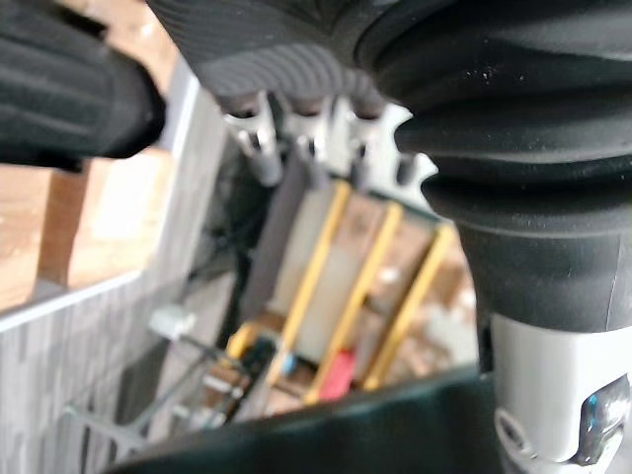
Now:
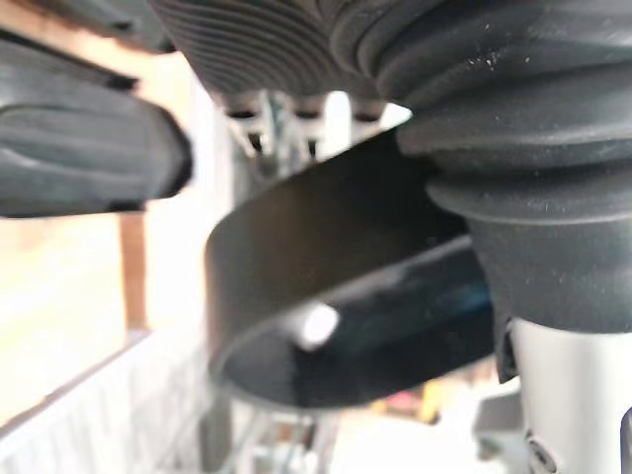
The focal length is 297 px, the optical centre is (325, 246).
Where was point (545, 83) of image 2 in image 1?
on the gripper
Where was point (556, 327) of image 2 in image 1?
on the gripper
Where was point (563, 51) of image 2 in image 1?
on the gripper
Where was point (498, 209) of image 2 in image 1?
on the gripper
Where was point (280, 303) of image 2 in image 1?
moved
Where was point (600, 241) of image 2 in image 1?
on the gripper
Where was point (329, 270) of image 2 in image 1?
moved
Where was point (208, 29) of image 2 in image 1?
on the gripper
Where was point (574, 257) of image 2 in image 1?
on the gripper
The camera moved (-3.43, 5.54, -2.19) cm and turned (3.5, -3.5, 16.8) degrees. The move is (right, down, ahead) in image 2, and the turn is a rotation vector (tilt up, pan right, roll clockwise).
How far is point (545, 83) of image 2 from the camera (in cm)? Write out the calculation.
Match in image 1: it moves with the camera, so can't triangulate
Depth by eye ≈ 5.0 cm
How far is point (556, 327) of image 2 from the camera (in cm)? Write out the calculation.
Match in image 1: it moves with the camera, so can't triangulate
Depth by eye ≈ 7.0 cm
